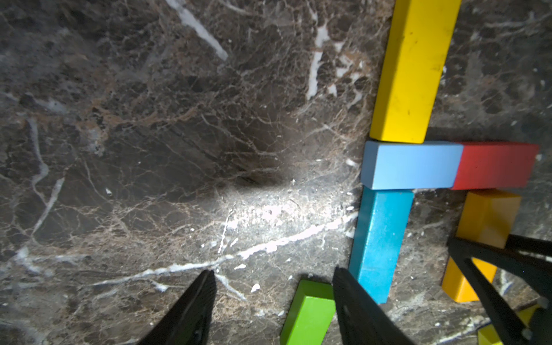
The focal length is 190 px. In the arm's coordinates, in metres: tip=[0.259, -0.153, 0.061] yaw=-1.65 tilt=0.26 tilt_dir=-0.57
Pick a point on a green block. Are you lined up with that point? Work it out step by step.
Green block: at (310, 313)
Spot straight below the gripper: (263, 224)
Gap right in the image ≈ 0.034 m
Gap up in the image ≈ -0.066 m
Image right, in the arm's axes = (cos(yaw), sin(yaw)) = (cos(-1.65), sin(-1.65)) = (-0.079, -0.997)
Image up, in the arm's axes = (-sin(yaw), cos(yaw)) = (0.997, -0.079)
Move = gap right × image right + gap up × image up = 0.034 × (-0.079, -0.997) + (-0.066) × (0.997, -0.079) = (-0.068, -0.029) m
New position = tip + move = (0.259, -0.153) + (-0.068, -0.029) = (0.191, -0.182) m
Length of the move = √((-0.068)² + (-0.029)²) = 0.074 m
Lined up (within 0.02 m)? 0.074 ≥ 0.02, so no
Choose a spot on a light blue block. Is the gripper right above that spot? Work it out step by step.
Light blue block: at (411, 164)
Spot straight below the gripper: (263, 224)
Gap right in the image ≈ 0.095 m
Gap up in the image ≈ 0.044 m
Image right, in the arm's axes = (cos(yaw), sin(yaw)) = (cos(-1.65), sin(-1.65)) = (-0.079, -0.997)
Image up, in the arm's axes = (-sin(yaw), cos(yaw)) = (0.997, -0.079)
Move = gap right × image right + gap up × image up = 0.095 × (-0.079, -0.997) + 0.044 × (0.997, -0.079) = (0.036, -0.098) m
New position = tip + move = (0.259, -0.153) + (0.036, -0.098) = (0.295, -0.251) m
Length of the move = √(0.036² + (-0.098)²) = 0.104 m
Lined up (within 0.02 m)? 0.104 ≥ 0.02, so no
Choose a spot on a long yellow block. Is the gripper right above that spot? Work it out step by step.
Long yellow block: at (413, 72)
Spot straight below the gripper: (263, 224)
Gap right in the image ≈ 0.086 m
Gap up in the image ≈ 0.094 m
Image right, in the arm's axes = (cos(yaw), sin(yaw)) = (cos(-1.65), sin(-1.65)) = (-0.079, -0.997)
Image up, in the arm's axes = (-sin(yaw), cos(yaw)) = (0.997, -0.079)
Move = gap right × image right + gap up × image up = 0.086 × (-0.079, -0.997) + 0.094 × (0.997, -0.079) = (0.087, -0.093) m
New position = tip + move = (0.259, -0.153) + (0.087, -0.093) = (0.346, -0.246) m
Length of the move = √(0.087² + (-0.093)²) = 0.127 m
Lined up (within 0.02 m)? 0.127 ≥ 0.02, so no
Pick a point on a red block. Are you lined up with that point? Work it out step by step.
Red block: at (496, 165)
Spot straight below the gripper: (263, 224)
Gap right in the image ≈ 0.159 m
Gap up in the image ≈ 0.041 m
Image right, in the arm's axes = (cos(yaw), sin(yaw)) = (cos(-1.65), sin(-1.65)) = (-0.079, -0.997)
Image up, in the arm's axes = (-sin(yaw), cos(yaw)) = (0.997, -0.079)
Move = gap right × image right + gap up × image up = 0.159 × (-0.079, -0.997) + 0.041 × (0.997, -0.079) = (0.028, -0.162) m
New position = tip + move = (0.259, -0.153) + (0.028, -0.162) = (0.287, -0.315) m
Length of the move = √(0.028² + (-0.162)²) = 0.164 m
Lined up (within 0.02 m)? 0.164 ≥ 0.02, so no
